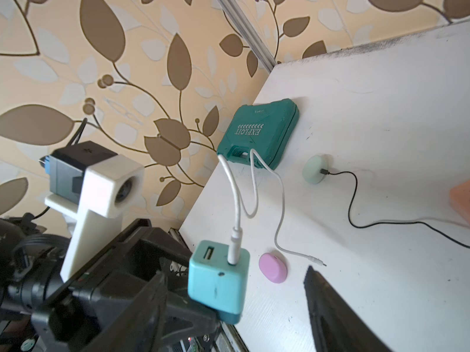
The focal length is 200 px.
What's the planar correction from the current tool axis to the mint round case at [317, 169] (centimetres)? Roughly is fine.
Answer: right 18 / down 10
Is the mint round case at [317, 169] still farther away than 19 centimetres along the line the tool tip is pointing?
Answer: yes
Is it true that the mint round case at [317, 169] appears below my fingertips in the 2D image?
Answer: no
